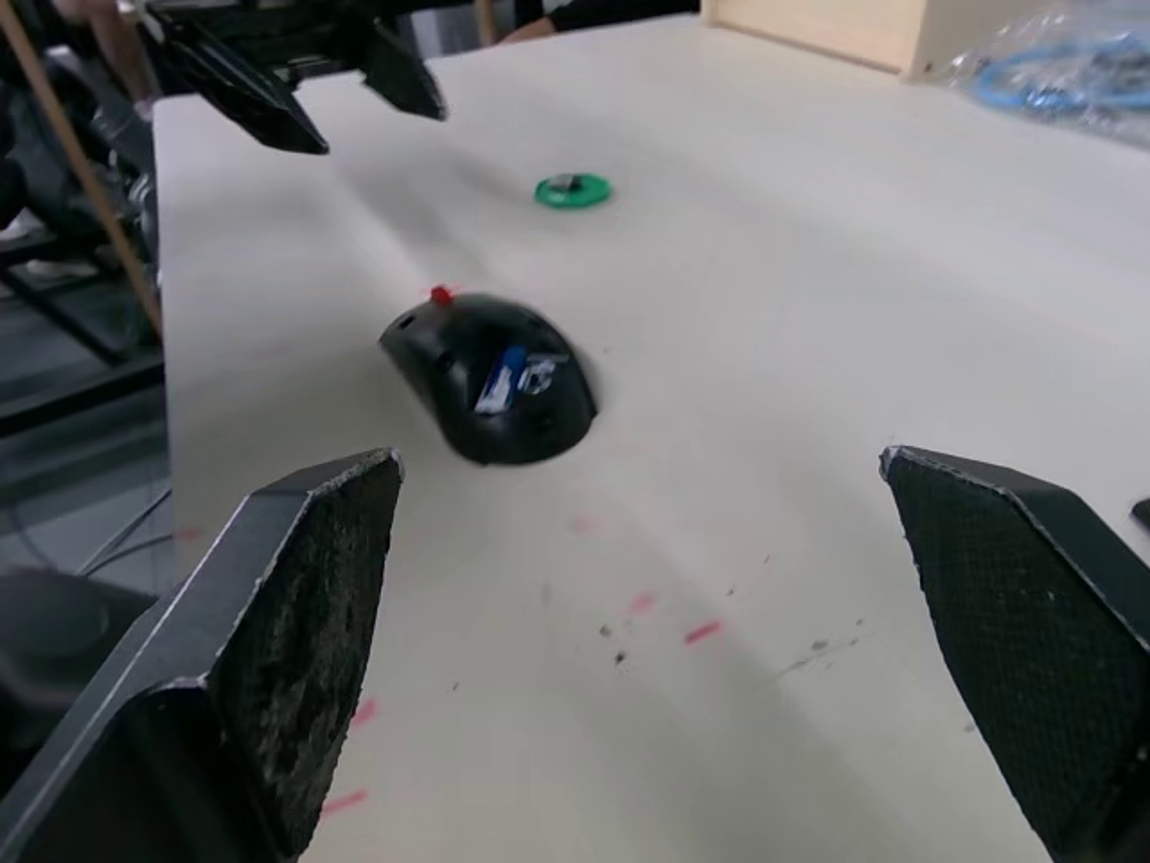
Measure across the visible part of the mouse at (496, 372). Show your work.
Actual size ~ 5.9 cm
Endpoints: (434, 416), (558, 330)
Size in the image = sqrt((558 - 434)**2 + (416 - 330)**2) = 151 px
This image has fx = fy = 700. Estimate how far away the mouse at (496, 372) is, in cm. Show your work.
Depth = focal length * actual size / size in the image = 700 * 5.9 / 151 = 27.4 cm
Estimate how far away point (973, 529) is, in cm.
8.0
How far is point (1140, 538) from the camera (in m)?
0.204
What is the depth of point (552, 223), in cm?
40.3
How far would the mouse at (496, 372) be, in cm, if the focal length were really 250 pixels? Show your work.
Depth = focal length * actual size / size in the image = 250 * 5.9 / 151 = 9.8 cm
